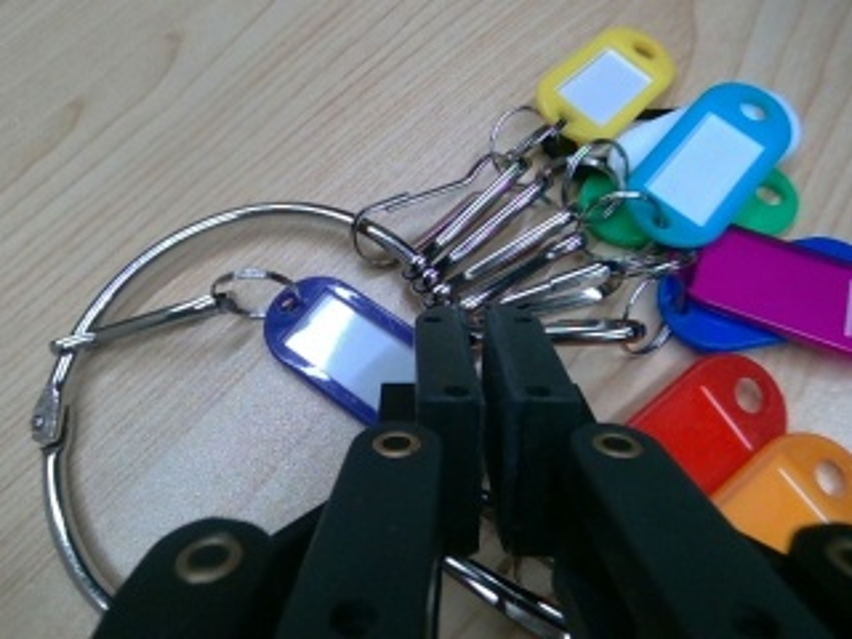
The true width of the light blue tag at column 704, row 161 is 22 millimeters.
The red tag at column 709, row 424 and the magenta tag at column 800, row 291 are 34 millimeters apart.
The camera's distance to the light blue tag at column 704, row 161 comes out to 122 millimeters.
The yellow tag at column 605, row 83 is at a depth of 136 millimeters.
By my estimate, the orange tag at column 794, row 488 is 98 millimeters from the camera.
